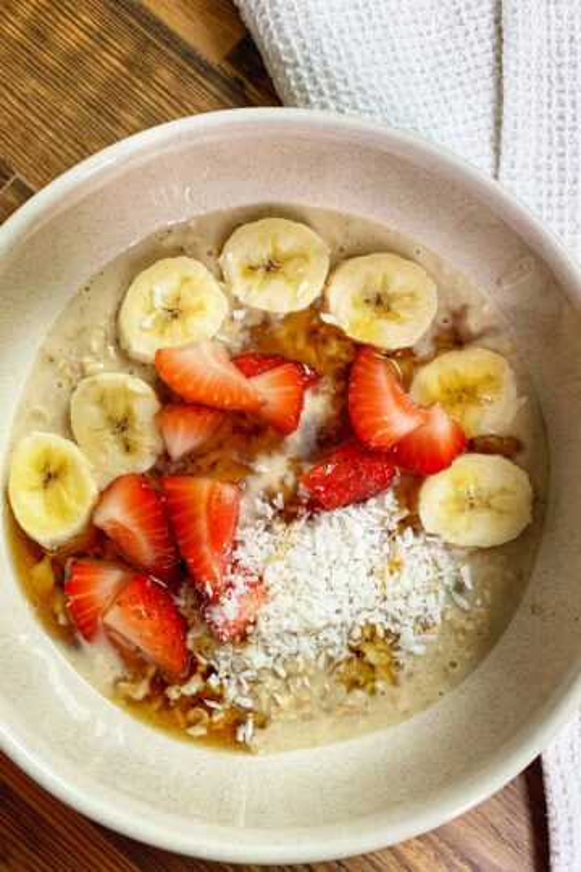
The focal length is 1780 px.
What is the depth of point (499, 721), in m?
0.491
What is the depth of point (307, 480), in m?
0.490
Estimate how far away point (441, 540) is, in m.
0.498
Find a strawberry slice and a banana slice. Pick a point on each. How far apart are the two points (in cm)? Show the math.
Strawberry slice: pixel (204, 527), depth ≈ 48.5 cm
Banana slice: pixel (50, 488), depth ≈ 49.6 cm
Gap in the image plane ≈ 4.4 cm
Depth gap = 49.6 − 48.5 = 1.1 cm
Total distance = √(gap in the image plane² + depth gap²) = √(4.4² + 1.1²) = 4.5 cm
